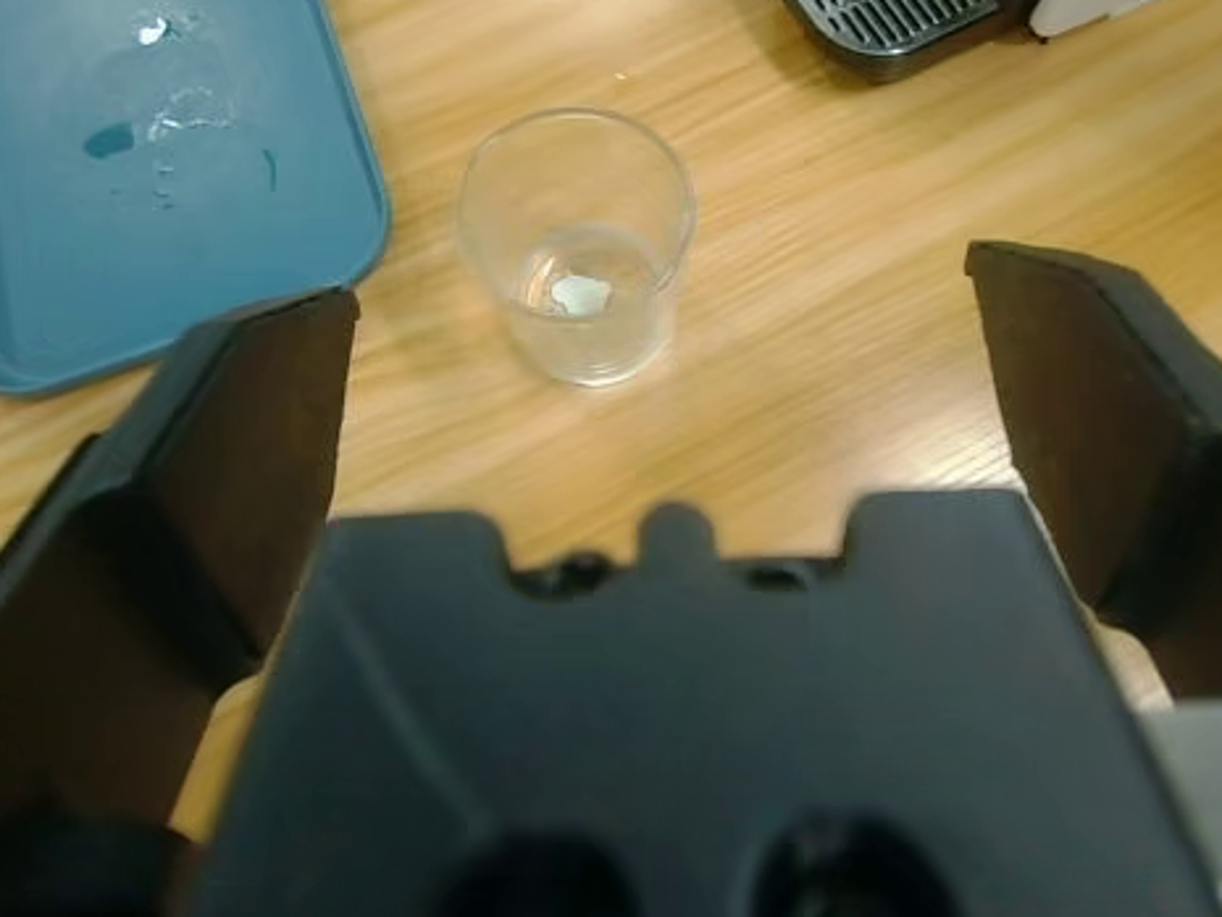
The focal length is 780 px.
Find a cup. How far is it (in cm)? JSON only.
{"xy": [574, 216], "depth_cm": 30.8}
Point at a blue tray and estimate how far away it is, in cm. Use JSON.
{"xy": [153, 164], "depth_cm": 32.4}
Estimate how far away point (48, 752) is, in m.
0.063
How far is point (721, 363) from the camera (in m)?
0.303
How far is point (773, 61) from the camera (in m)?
0.347
